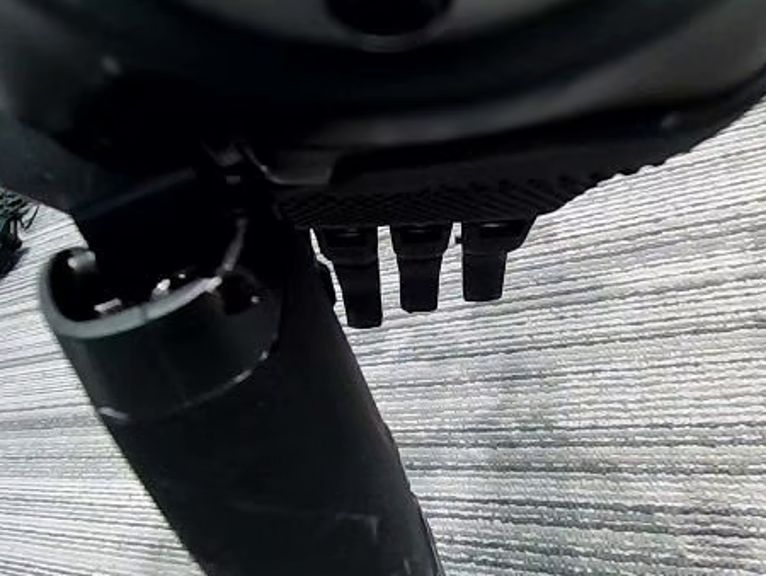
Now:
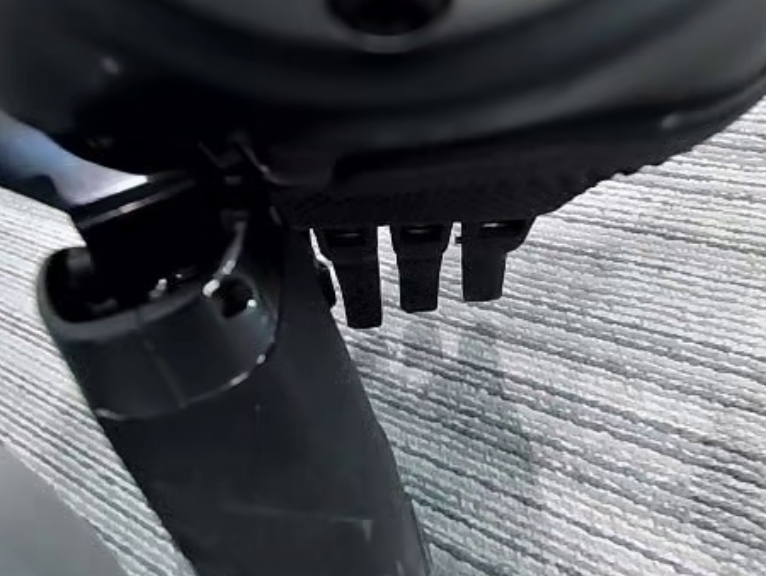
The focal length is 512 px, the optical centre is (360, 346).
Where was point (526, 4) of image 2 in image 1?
on the gripper
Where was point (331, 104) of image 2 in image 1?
on the gripper
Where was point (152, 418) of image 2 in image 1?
on the gripper
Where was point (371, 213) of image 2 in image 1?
on the gripper
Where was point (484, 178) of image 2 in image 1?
on the gripper
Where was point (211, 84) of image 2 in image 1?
on the gripper
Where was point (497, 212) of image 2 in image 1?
on the gripper
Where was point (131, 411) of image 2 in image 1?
on the gripper
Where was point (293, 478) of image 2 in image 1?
on the gripper
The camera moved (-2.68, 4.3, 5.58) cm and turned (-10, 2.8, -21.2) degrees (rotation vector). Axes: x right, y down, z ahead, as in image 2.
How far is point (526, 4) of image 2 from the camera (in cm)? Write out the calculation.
Match in image 1: it moves with the camera, so can't triangulate
Depth ≈ 4.2 cm
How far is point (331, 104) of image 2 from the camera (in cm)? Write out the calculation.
Match in image 1: it moves with the camera, so can't triangulate
Depth ≈ 4.8 cm
